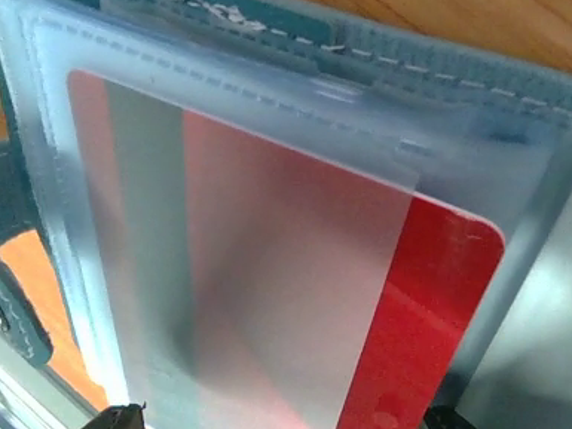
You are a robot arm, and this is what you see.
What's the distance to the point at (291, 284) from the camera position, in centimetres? around 7.4 centimetres
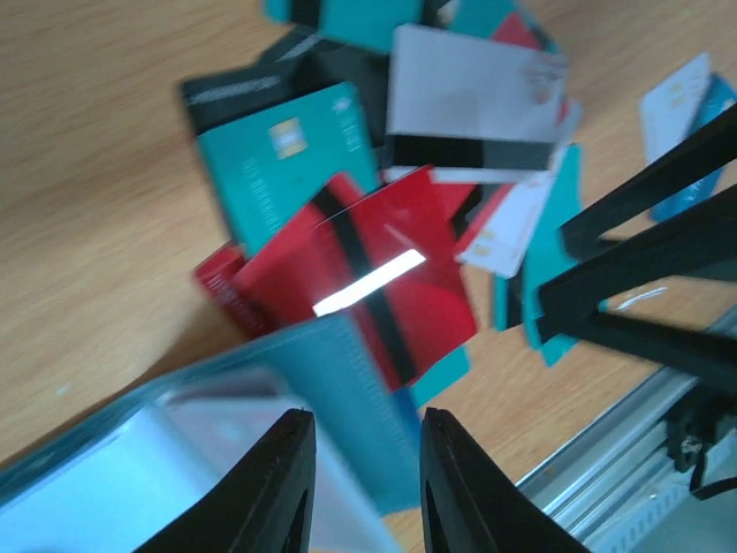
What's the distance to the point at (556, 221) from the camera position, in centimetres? around 22.2 centimetres
